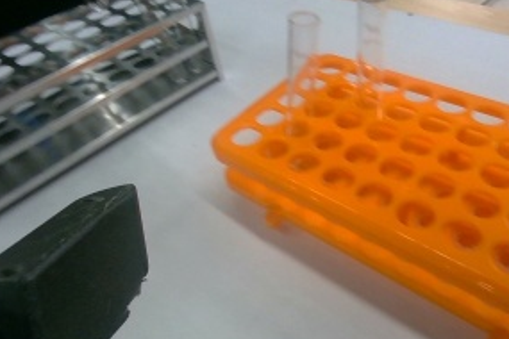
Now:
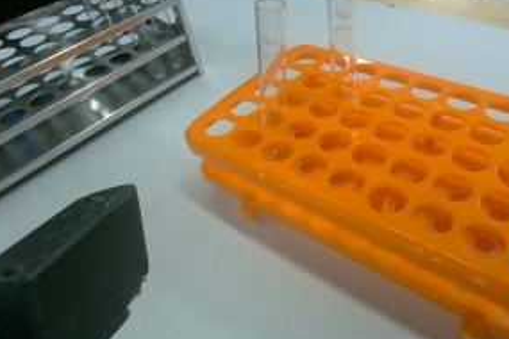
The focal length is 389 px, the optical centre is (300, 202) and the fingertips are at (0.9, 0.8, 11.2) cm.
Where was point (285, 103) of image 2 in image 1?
[311, 113]
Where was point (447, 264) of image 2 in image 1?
[459, 273]
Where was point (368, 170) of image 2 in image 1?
[396, 184]
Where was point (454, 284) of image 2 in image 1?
[477, 298]
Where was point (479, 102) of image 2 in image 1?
[504, 117]
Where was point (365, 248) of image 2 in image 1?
[389, 260]
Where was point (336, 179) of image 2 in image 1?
[363, 192]
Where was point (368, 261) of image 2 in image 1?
[393, 273]
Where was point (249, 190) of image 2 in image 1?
[272, 198]
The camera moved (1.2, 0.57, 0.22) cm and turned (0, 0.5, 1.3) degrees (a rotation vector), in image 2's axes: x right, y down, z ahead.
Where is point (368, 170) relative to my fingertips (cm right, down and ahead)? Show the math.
Same point in image 1: (396, 184)
Lens distortion: small
Corrected for the turn = (396, 184) rotated by (0, -0.5, -1.3) degrees = (392, 182)
Parallax in x = 392 - 368 = 24 px
Pixels from centre = 392 - 300 = 92 px
Depth = (focal length * move right - pixels from centre * move ahead) / parallax = (389 * 1.2 - 92 * 0.22) / 24 = (466.8 - 20.24) / 24 = 446.56 / 24 = 18.6 cm
Right of the camera = (x - centre x) * depth / focal length = (368 - 300) * 18.6 / 389 = 3.3 cm
Down from the camera = (y - centre y) * depth / focal length = (170 - 202) * 18.6 / 389 = -1.5 cm
Offset = (right, down, depth) - fingertips = (3.3, -1.5, 18.6) - (0.9, 0.8, 11.2) = (2.4, -2.3, 7.4) cm
Is that point where the fingertips would close? no
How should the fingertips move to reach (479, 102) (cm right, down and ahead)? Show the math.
Same point in image 1: (504, 117)
Lens distortion: small
Corrected for the turn = (504, 117) rotated by (0, -0.5, -1.3) degrees = (498, 113)
Parallax in x = 498 - 479 = 19 px
Pixels from centre = 498 - 300 = 198 px
Depth = (focal length * move right - pixels from centre * move ahead) / parallax = (389 * 1.2 - 198 * 0.22) / 19 = (466.8 - 43.56) / 19 = 423.24 / 19 = 22.3 cm
Right of the camera ≈ 10.4 cm
Down from the camera ≈ -5.8 cm
Offset = (right, down, depth) - fingertips = (10.4, -5.8, 22.3) - (0.9, 0.8, 11.2) = (9.5, -6.6, 11.1) cm
Is that point where the fingertips would close? no
